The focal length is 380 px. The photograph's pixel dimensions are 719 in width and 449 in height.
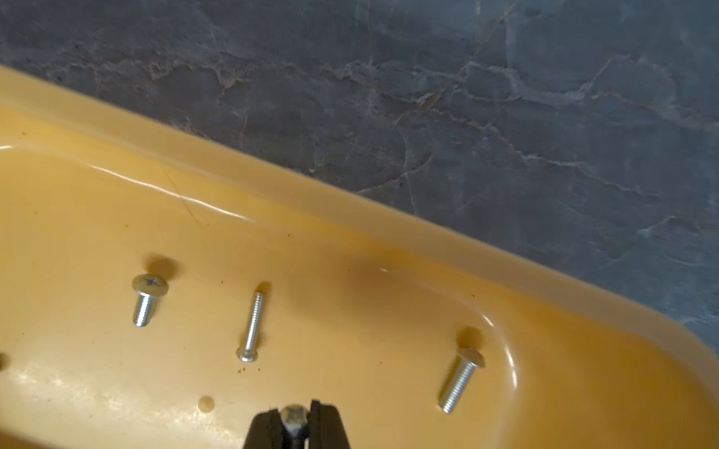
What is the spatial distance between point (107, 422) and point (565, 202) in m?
0.185

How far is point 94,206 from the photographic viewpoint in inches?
4.47

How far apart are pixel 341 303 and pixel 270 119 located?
0.215 feet

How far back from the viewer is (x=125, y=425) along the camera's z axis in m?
0.124

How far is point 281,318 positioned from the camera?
133 millimetres

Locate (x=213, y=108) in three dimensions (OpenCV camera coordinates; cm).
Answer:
(-5.0, -3.7, 12.2)

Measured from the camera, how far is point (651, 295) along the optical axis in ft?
0.556

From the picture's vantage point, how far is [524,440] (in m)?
0.145

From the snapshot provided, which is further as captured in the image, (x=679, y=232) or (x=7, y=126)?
(x=679, y=232)

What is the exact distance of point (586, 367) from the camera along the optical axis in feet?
0.410

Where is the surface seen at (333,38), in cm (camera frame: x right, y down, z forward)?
(-1.0, -5.9, 13.0)

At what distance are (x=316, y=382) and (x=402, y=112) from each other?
9.7 cm

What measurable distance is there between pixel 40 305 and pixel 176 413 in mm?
59

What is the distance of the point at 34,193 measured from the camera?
10.8 centimetres

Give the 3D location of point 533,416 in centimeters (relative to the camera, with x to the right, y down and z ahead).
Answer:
(5.9, 6.2, 14.4)

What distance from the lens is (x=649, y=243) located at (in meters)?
0.166

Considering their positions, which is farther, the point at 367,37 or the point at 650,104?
the point at 650,104

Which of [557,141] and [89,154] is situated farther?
[557,141]

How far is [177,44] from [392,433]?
0.498ft

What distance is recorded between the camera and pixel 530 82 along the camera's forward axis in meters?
0.148

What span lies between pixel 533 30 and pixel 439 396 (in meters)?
0.128
